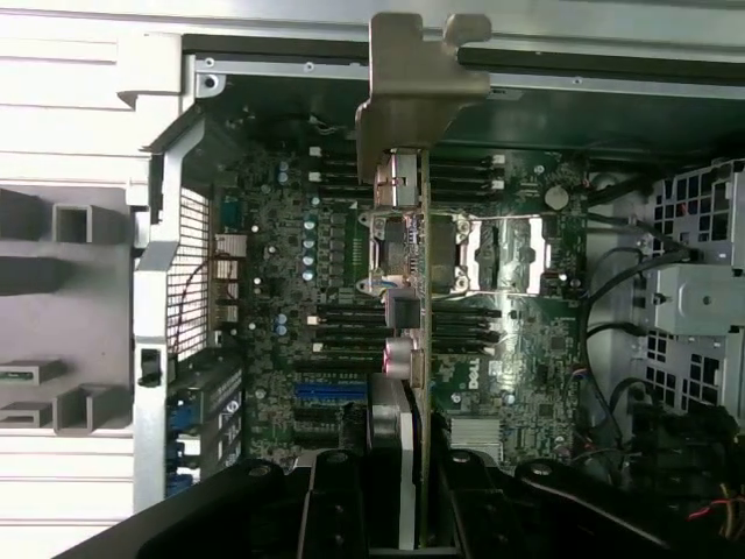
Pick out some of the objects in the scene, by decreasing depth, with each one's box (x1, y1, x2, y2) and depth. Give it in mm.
1. black cable: [587, 321, 647, 338]; 398 mm
2. black cable: [588, 175, 661, 207]; 396 mm
3. green motherboard: [219, 143, 587, 469]; 378 mm
4. black cable: [609, 377, 659, 411]; 373 mm
5. black cable: [588, 212, 691, 252]; 368 mm

